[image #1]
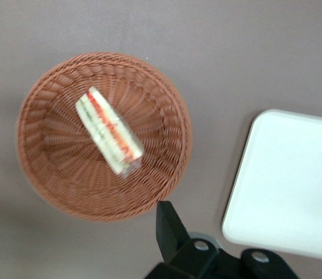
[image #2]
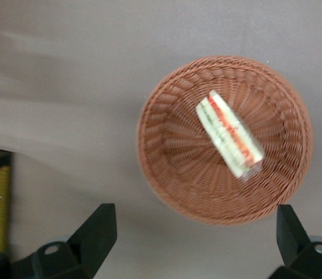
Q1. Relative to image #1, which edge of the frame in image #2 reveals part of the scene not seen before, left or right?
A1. left

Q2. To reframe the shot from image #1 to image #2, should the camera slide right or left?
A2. left

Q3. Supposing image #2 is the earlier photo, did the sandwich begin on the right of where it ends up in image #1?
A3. yes

